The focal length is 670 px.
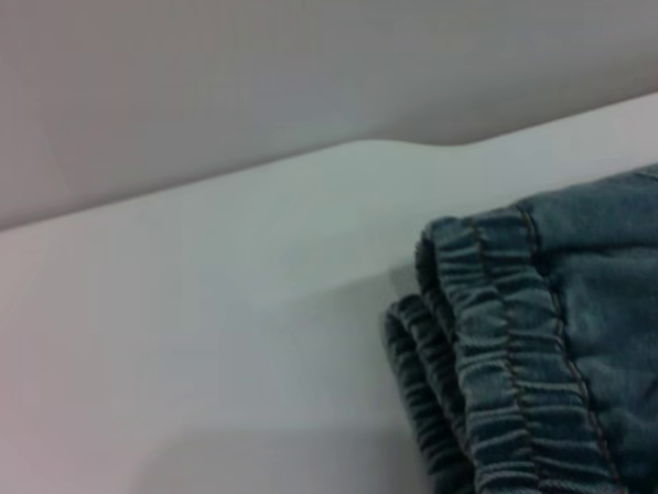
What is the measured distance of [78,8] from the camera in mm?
256

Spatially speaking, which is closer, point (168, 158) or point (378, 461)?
point (378, 461)

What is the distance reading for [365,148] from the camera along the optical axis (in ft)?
1.148

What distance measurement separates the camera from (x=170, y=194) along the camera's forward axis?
12.79 inches

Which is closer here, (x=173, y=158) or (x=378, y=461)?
(x=378, y=461)

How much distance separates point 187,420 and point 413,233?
130mm

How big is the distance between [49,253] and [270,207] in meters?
0.102

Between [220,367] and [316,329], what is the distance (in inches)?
1.64

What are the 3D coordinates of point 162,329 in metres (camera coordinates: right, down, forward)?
(-0.069, 0.034, 0.277)

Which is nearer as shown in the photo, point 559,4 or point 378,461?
point 378,461

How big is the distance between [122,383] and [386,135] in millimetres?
188

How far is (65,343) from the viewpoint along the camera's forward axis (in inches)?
10.75

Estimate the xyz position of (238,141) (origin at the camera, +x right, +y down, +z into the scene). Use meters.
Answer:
(-0.045, -0.052, 0.330)

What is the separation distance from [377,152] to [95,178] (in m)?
0.140

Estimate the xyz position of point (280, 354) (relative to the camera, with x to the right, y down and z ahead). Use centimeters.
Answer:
(-2.0, 4.3, 27.0)

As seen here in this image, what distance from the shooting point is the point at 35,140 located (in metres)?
0.291

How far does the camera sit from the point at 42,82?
0.894ft

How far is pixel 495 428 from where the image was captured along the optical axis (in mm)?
222

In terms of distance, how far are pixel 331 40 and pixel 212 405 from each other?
16.9 cm

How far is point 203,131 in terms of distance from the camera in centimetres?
31.9

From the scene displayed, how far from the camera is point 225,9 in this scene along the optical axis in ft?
0.911
